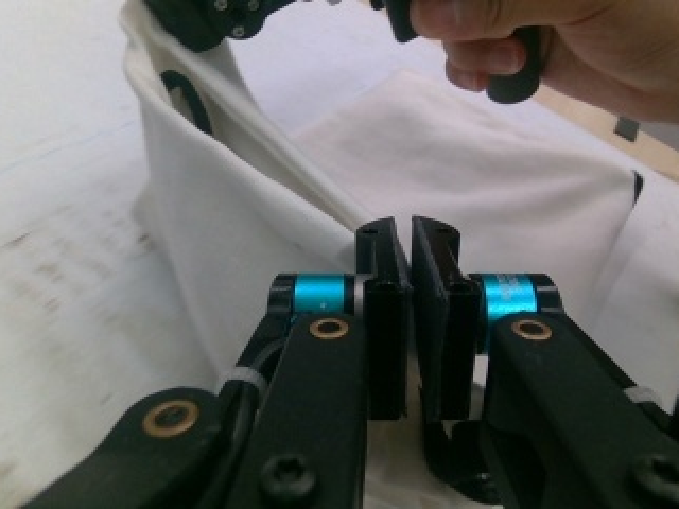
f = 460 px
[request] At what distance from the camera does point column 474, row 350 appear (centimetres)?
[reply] Its depth is about 8.3 centimetres.
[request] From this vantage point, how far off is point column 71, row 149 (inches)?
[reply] 9.0 inches or so.
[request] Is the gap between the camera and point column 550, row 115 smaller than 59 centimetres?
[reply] Yes
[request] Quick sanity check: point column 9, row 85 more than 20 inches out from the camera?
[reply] No
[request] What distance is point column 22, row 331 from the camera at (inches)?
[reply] Around 6.6 inches.
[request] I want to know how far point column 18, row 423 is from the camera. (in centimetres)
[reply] Roughly 14.9 centimetres.
